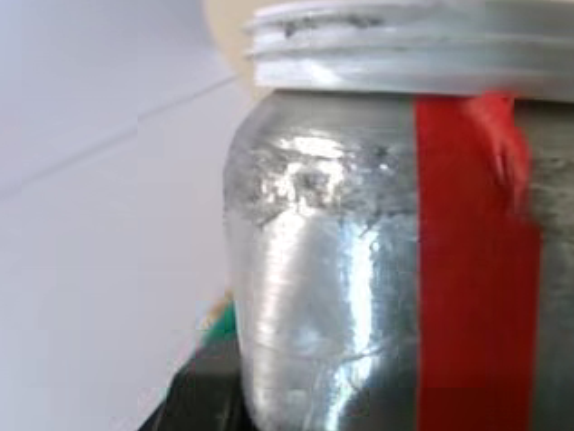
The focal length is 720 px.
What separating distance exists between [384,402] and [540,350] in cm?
1.4

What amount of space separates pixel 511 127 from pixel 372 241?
1.5 cm

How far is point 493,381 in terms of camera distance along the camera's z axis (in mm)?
58

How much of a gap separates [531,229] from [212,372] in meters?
0.037

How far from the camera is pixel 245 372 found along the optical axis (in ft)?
0.235

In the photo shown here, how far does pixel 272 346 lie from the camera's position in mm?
67

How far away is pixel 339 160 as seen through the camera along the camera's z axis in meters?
0.063

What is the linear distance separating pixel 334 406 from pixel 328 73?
3.0 cm

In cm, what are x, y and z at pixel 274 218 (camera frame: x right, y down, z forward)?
(-0.1, 0.0, 6.6)

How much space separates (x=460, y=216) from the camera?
5.8 cm

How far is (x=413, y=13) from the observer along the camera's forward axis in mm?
63

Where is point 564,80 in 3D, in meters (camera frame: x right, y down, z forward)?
(0.025, -0.012, 0.063)

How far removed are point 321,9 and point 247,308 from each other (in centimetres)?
2.8

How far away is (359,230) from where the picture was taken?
6.1 cm

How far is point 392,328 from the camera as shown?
0.060m

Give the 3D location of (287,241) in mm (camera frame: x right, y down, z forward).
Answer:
(0, 2, 65)

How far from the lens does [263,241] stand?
67 mm
